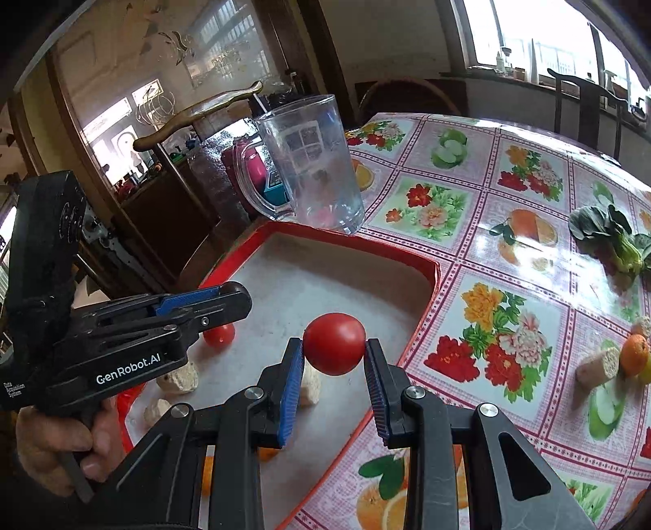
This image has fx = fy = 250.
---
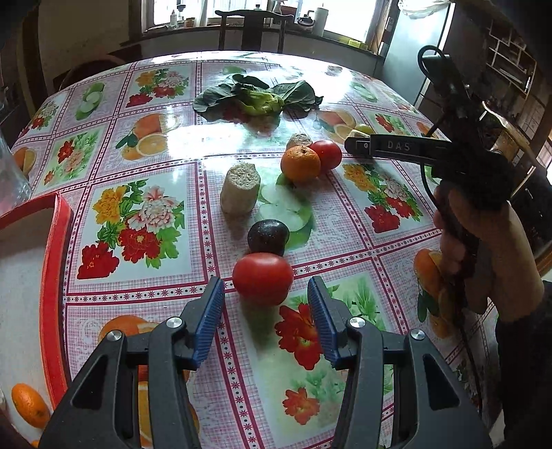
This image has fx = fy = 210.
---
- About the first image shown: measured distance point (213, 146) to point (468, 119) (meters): 0.589
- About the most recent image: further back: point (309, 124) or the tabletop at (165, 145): point (309, 124)
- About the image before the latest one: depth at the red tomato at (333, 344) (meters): 0.111
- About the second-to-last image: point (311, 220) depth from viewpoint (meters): 0.270
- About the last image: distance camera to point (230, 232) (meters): 0.151
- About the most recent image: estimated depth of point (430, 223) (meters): 0.188
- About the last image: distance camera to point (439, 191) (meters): 0.134
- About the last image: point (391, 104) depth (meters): 0.330
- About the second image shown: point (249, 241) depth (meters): 0.136
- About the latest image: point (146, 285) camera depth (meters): 0.120
